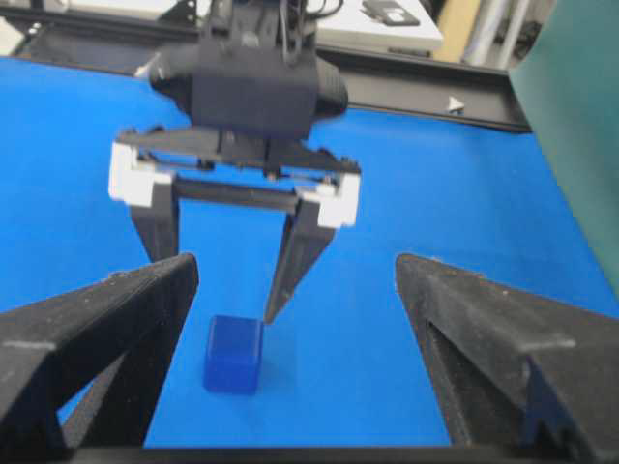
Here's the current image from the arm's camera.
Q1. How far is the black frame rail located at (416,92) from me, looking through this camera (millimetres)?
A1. around 876 mm

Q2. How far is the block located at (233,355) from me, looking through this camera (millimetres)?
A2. around 425 mm

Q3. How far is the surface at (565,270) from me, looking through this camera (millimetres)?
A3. around 630 mm

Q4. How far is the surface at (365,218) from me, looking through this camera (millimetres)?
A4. around 639 mm

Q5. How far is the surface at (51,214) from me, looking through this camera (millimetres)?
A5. around 561 mm

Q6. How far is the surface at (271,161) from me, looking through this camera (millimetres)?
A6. around 313 mm

